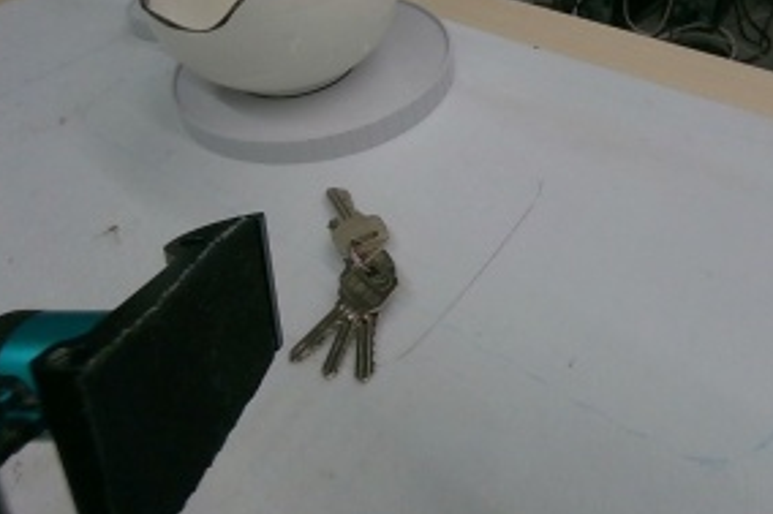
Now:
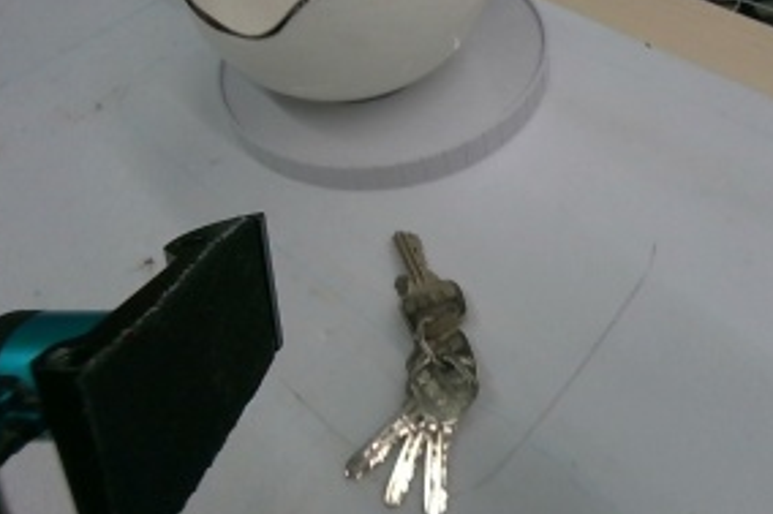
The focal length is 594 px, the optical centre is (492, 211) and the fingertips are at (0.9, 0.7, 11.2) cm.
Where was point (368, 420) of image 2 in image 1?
[308, 319]
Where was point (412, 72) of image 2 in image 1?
[335, 65]
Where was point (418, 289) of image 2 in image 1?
[347, 225]
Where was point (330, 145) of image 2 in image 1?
[269, 127]
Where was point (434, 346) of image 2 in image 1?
[361, 259]
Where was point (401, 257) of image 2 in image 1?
[333, 205]
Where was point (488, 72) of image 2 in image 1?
[401, 68]
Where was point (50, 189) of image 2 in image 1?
[20, 183]
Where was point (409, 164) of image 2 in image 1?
[338, 136]
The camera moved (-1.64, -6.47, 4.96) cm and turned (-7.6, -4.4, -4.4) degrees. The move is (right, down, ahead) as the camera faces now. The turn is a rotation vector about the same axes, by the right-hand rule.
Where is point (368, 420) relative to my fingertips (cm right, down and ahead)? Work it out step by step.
Match in image 1: (308, 319)
Lens distortion: small
With the camera's turn undone = (308, 319) rotated by (7.6, 4.4, 4.4) degrees = (355, 226)
Disparity in y = 226 - 420 = -194 px
Pixels from centre = 226 - 211 = 15 px
Depth = (focal length × move down - pixels from centre × move ahead) / disparity = (594 × (-6.47) - 15 × 4.96) / (-194) = (-3843.18 - 74.4) / (-194) = -3917.58 / (-194) = 20.2 cm
Right of the camera = (x - centre x) × depth / focal length = (368 - 492) × 20.2 / 594 = -4.2 cm
Down from the camera = (y - centre y) × depth / focal length = (420 - 211) × 20.2 / 594 = 7.1 cm
Offset = (right, down, depth) - fingertips = (-4.2, 7.1, 20.2) - (0.9, 0.7, 11.2) = (-5.1, 6.4, 9.0) cm
Between the fingers? no
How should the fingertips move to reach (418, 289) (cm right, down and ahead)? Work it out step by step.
Match in image 1: (347, 225)
Lens distortion: small
With the camera's turn undone = (347, 225) rotated by (7.6, 4.4, 4.4) degrees = (396, 137)
Disparity in y = 137 - 289 = -152 px
Pixels from centre = 137 - 211 = -74 px
Depth = (focal length × move down - pixels from centre × move ahead) / disparity = (594 × (-6.47) - (-74) × 4.96) / (-152) = (-3843.18 - (-367.04)) / (-152) = -3476.14 / (-152) = 22.9 cm
Right of the camera = (x - centre x) × depth / focal length = (418 - 492) × 22.9 / 594 = -2.9 cm
Down from the camera = (y - centre y) × depth / focal length = (289 - 211) × 22.9 / 594 = 3.0 cm
Offset = (right, down, depth) - fingertips = (-2.9, 3.0, 22.9) - (0.9, 0.7, 11.2) = (-3.8, 2.3, 11.7) cm
Between the fingers? no
